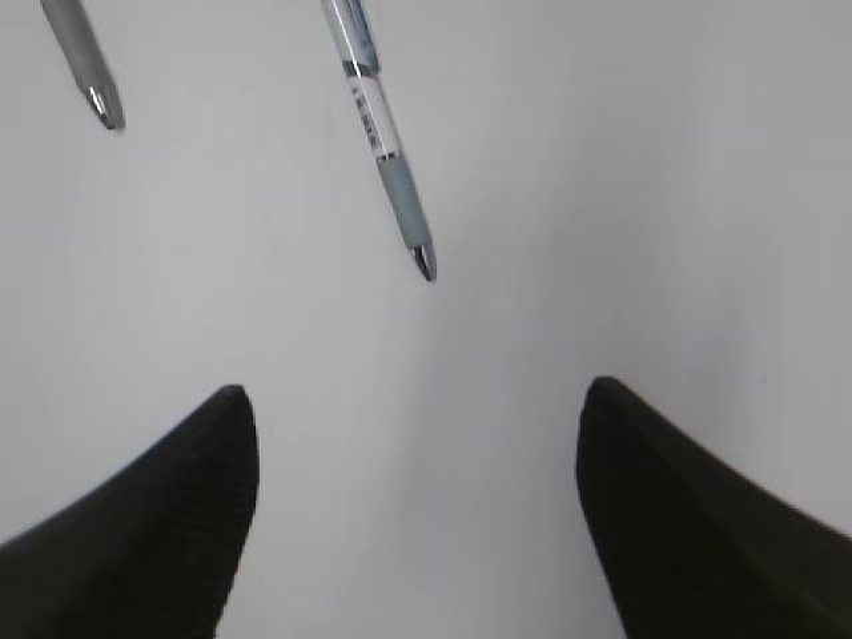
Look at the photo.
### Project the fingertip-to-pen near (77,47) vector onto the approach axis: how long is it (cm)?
Roughly 17 centimetres.

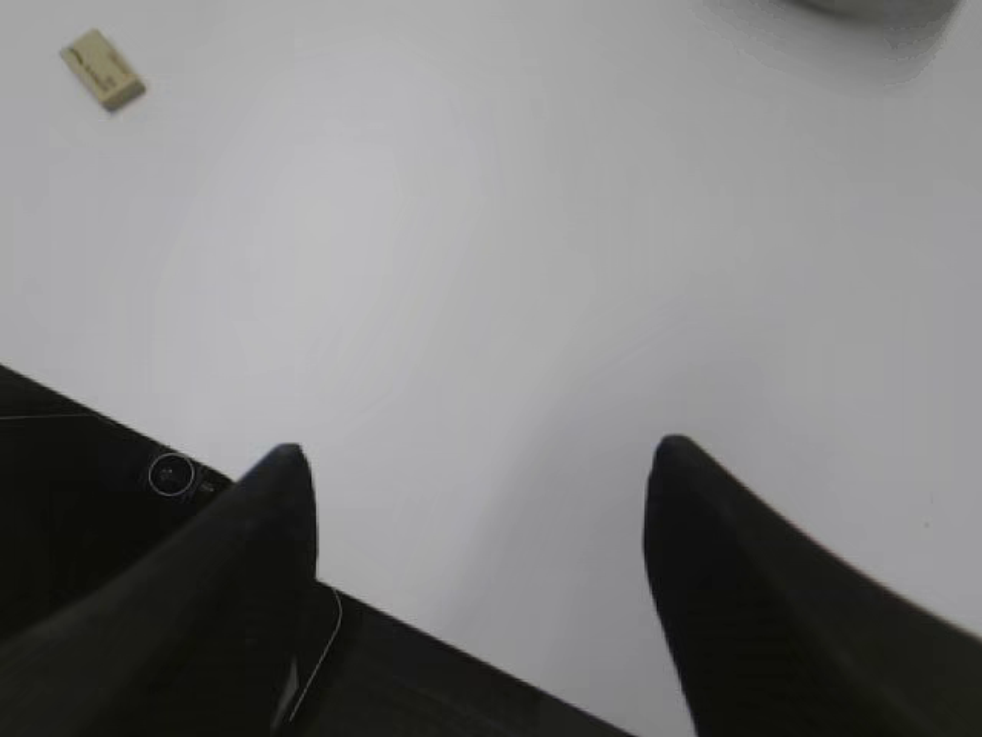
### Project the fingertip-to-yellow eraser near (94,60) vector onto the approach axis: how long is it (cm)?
Roughly 28 centimetres.

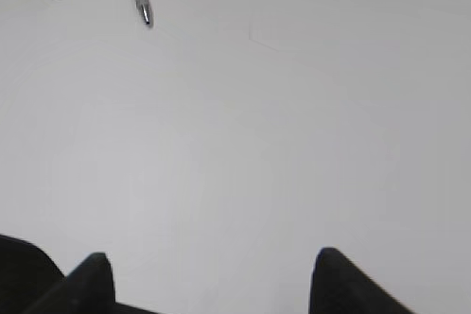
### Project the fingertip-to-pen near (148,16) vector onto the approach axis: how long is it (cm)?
Roughly 31 centimetres.

